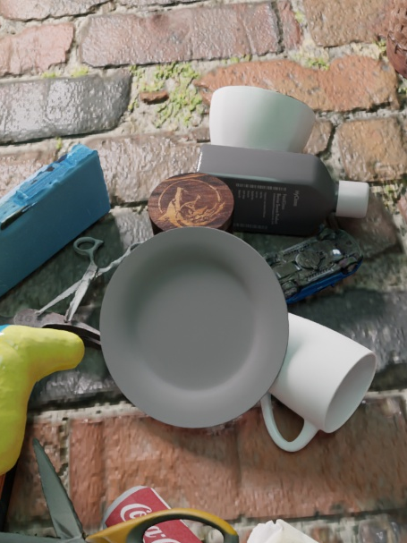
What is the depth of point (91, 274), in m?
0.82
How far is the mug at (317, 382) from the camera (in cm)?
73.0
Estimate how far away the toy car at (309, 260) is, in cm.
81.2
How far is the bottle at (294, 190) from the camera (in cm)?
84.6
